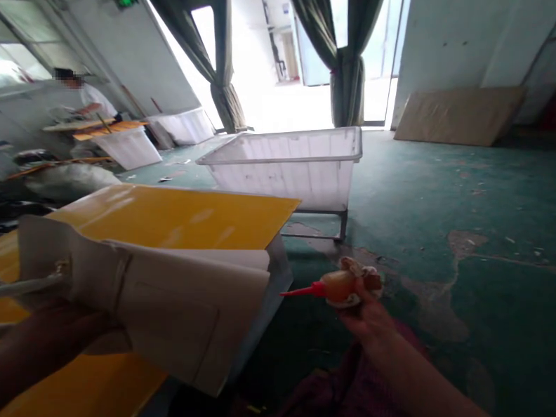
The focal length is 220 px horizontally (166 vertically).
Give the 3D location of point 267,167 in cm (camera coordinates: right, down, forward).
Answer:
(-4.0, -22.8, 95.5)

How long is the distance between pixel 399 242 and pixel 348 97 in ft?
9.323

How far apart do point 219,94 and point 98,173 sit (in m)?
2.379

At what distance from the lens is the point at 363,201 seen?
1.728 m

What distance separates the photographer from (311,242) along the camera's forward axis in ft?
4.495

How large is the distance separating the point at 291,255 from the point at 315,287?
3.096ft

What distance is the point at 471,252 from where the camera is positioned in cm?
112.9

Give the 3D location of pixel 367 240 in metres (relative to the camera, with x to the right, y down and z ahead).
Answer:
(0.549, 0.262, 1.322)

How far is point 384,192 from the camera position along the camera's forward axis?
1769 mm

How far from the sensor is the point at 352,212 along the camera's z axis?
1.623 meters

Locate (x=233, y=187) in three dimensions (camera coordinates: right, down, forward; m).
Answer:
(-0.210, -0.132, 1.093)

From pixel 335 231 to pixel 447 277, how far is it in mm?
648

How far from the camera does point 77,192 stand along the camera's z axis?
2.666 metres

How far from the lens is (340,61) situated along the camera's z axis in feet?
9.310

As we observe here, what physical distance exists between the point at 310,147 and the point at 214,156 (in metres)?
0.531

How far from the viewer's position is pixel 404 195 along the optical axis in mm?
1704

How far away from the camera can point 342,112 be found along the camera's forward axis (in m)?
3.163
